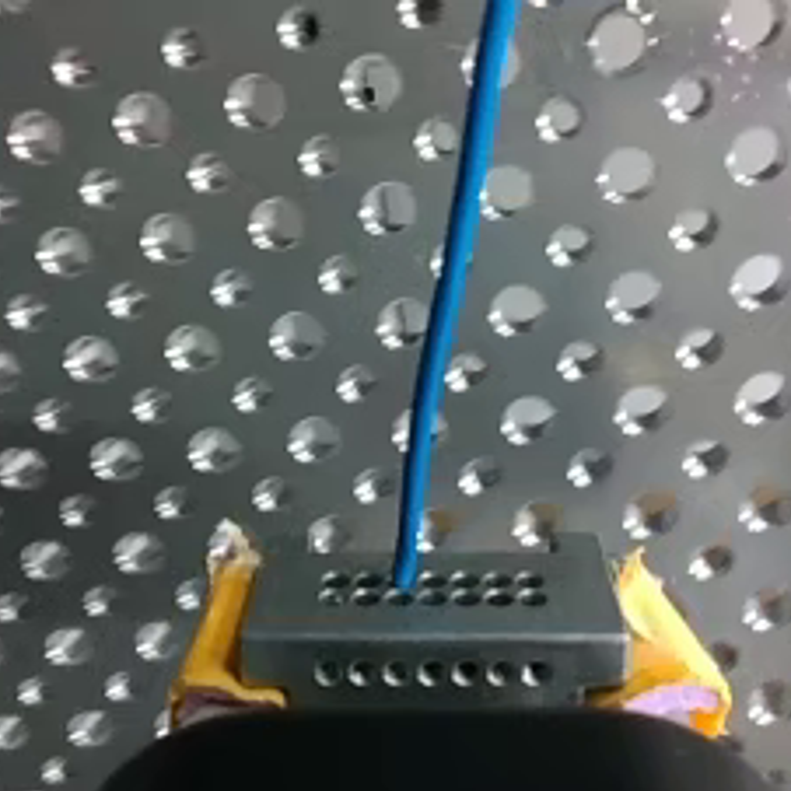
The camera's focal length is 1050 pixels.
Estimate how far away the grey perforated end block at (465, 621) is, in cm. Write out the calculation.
Actual size: about 3.9 cm
Edges: (246, 621), (621, 621)
Apparent size = 621 - 246 = 375 px
Depth = focal length * actual size / apparent size = 1050 * 3.9 / 375 = 10.9 cm
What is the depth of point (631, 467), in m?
0.189
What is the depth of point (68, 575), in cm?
21.5
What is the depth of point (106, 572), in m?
0.213
